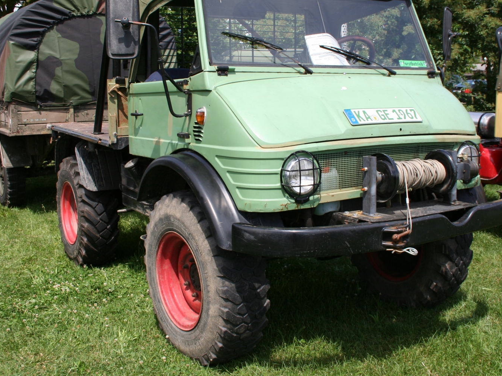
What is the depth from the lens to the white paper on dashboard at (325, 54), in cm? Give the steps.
Opposite edges: (304, 36), (349, 65)
Actual span across the view ≈ 38.8 cm
Span in pixels = √((349 - 304)² + (65 - 36)²) = 54 px
Focal length ≈ 510 px
Depth = focal length · actual span / span in pixels = 510 · 38.8 / 54 = 366.4 cm
